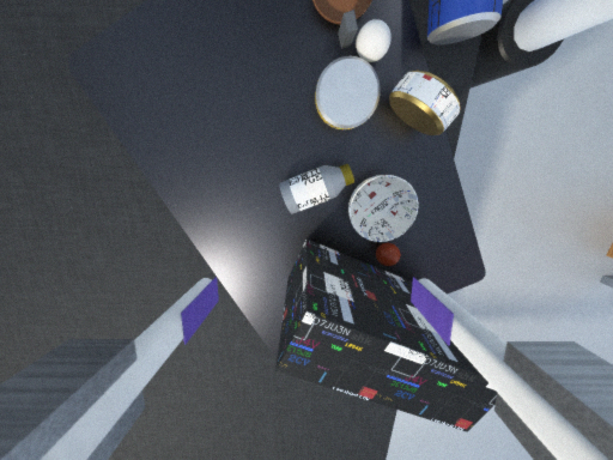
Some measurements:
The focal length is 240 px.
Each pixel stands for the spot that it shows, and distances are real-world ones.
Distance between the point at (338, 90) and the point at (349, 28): 6.3cm
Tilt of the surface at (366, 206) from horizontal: 0°
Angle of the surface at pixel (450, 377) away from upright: 90°
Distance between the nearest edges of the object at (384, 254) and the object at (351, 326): 1.7cm
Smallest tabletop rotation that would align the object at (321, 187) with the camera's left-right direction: 22°
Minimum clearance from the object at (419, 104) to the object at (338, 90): 1.3cm
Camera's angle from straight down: 19°
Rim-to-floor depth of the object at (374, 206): 4.6cm
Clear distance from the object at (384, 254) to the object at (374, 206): 2.2cm
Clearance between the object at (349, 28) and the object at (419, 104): 7.7cm
